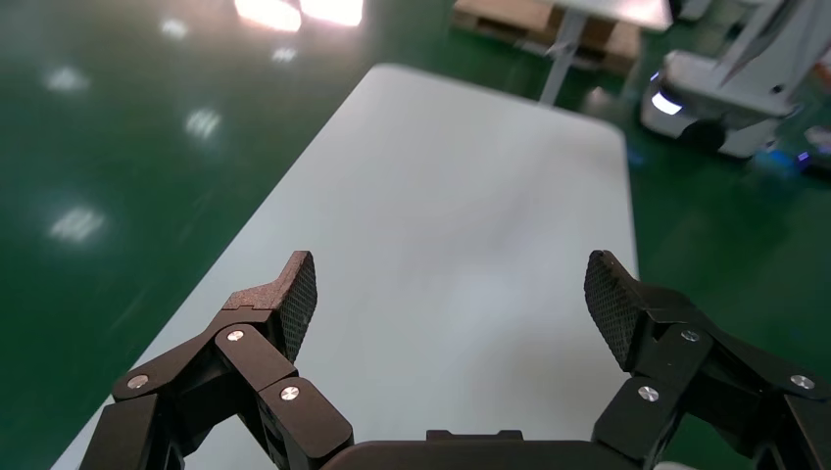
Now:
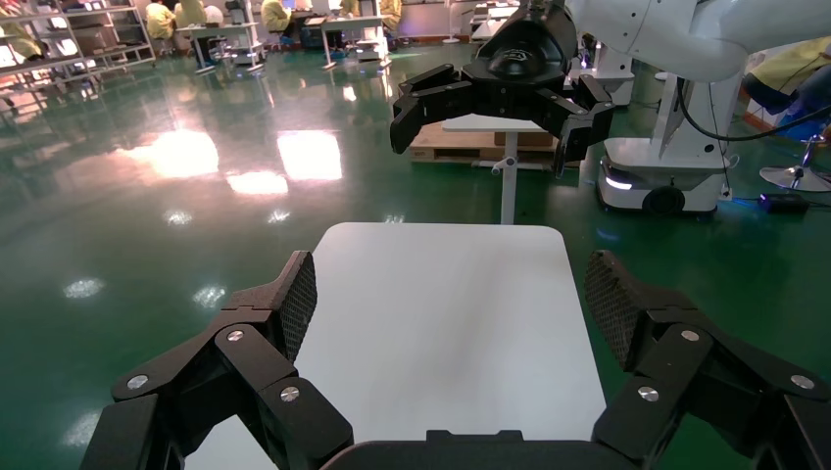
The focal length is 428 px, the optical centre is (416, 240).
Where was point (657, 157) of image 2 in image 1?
[716, 85]
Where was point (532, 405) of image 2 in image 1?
[565, 299]
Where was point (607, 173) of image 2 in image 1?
[656, 90]
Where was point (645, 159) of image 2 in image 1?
[703, 85]
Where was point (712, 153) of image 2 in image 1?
[778, 95]
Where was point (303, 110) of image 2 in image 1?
out of view
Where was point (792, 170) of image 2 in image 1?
out of view
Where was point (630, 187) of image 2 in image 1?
[676, 111]
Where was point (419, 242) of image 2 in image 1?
[471, 108]
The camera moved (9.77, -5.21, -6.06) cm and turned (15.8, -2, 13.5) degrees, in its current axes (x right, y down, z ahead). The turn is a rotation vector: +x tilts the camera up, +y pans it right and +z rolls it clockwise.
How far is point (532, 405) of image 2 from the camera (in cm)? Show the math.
Match in image 1: (565, 299)
Lens distortion: small
With the camera's turn undone = (565, 299) rotated by (-15.8, 2, -13.5) degrees = (618, 385)
Disparity in x = 618 − 532 = 86 px
Pixels from centre = 618 − 416 = 202 px
Depth = (focal length × move right − pixels from centre × move ahead) / disparity = (428 × 9.77 − 202 × (-6.06)) / 86 = (4181.56 − (-1224.12)) / 86 = 5405.68 / 86 = 62.9 cm
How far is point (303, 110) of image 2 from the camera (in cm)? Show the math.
Match in image 1: out of view, so can't triangulate
Estimated depth ≈ 387.9 cm
